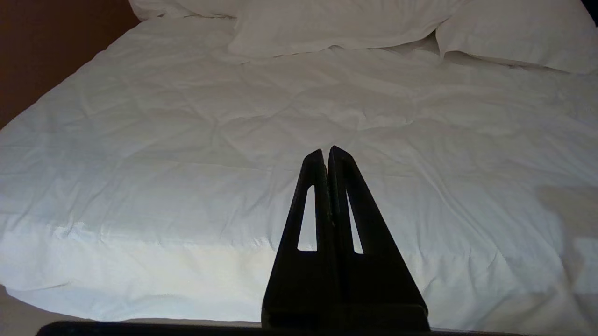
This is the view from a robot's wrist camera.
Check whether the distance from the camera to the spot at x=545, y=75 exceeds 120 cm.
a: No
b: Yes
a
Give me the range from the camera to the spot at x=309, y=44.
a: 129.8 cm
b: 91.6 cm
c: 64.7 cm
b
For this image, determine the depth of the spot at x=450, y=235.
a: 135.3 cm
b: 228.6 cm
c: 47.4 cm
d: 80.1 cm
c
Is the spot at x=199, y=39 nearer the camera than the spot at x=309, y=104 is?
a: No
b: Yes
a
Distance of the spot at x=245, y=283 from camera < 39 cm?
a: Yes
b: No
b
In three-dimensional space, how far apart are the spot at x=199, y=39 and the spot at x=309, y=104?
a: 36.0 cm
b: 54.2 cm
b
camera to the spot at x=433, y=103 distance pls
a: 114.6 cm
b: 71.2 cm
b
